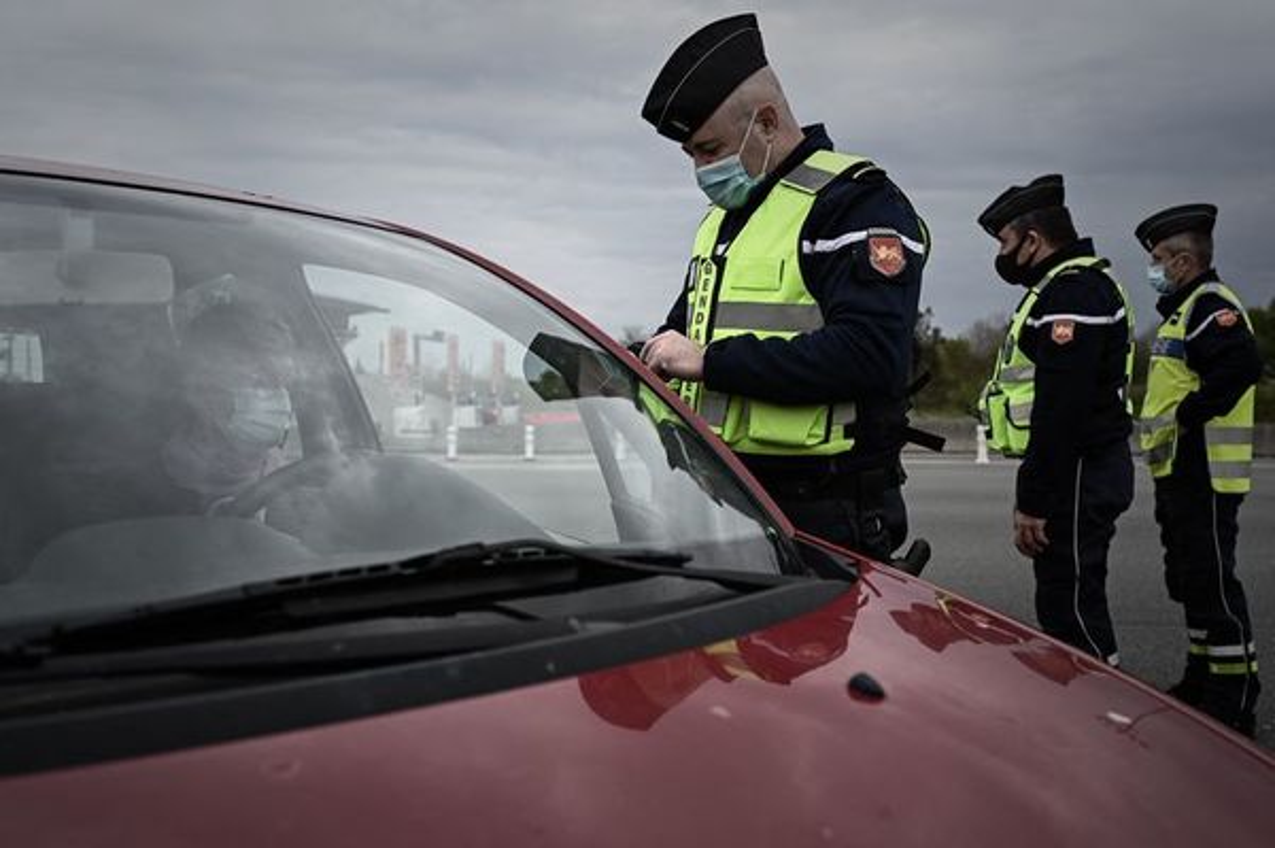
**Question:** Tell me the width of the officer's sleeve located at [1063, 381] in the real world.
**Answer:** Approximately 0.15 metres

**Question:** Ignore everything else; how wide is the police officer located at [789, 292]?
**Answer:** Approximately 0.56 metres

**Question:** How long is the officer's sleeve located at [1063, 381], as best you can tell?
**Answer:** Approximately 0.59 metres

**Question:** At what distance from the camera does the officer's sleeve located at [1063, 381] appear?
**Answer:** Approximately 4.56 metres

